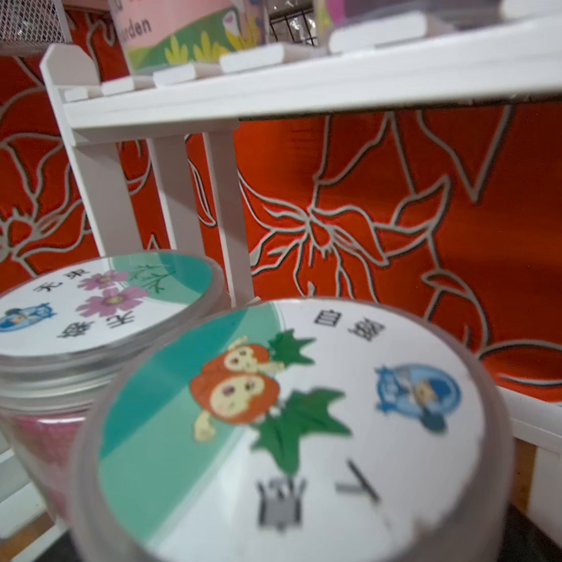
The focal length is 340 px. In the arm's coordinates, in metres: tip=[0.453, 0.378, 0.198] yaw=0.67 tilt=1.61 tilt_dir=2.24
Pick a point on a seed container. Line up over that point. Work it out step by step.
Seed container: pixel (286, 425)
Going straight down, the gripper lands at: (302, 495)
Gap right in the image ≈ 0.000 m
Gap up in the image ≈ -0.016 m (measured parallel to the ground, though from here the point appears above the landing spot)
Image right, in the arm's axes = (cos(yaw), sin(yaw)) = (cos(0.67), sin(0.67)) = (0.784, 0.621)
Image up, in the arm's axes = (-sin(yaw), cos(yaw)) = (-0.621, 0.784)
Move = gap right × image right + gap up × image up = 0.000 × (0.784, 0.621) + (-0.016) × (-0.621, 0.784) = (0.010, -0.013) m
New position = tip + move = (0.453, 0.378) + (0.010, -0.013) = (0.463, 0.365) m
Length of the move = √(0.010² + (-0.013)²) = 0.016 m
Lined up already (within 0.02 m)? 0.016 < 0.02, so yes
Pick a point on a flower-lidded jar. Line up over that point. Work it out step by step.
Flower-lidded jar: pixel (91, 309)
Going straight down, the gripper lands at: (302, 495)
Gap right in the image ≈ -0.066 m
Gap up in the image ≈ 0.033 m
Image right, in the arm's axes = (cos(yaw), sin(yaw)) = (cos(0.67), sin(0.67)) = (0.784, 0.621)
Image up, in the arm's axes = (-sin(yaw), cos(yaw)) = (-0.621, 0.784)
Move = gap right × image right + gap up × image up = -0.066 × (0.784, 0.621) + 0.033 × (-0.621, 0.784) = (-0.072, -0.015) m
New position = tip + move = (0.453, 0.378) + (-0.072, -0.015) = (0.381, 0.363) m
Length of the move = √((-0.072)² + (-0.015)²) = 0.074 m
Lined up already (within 0.02 m)? 0.074 ≥ 0.02, so no
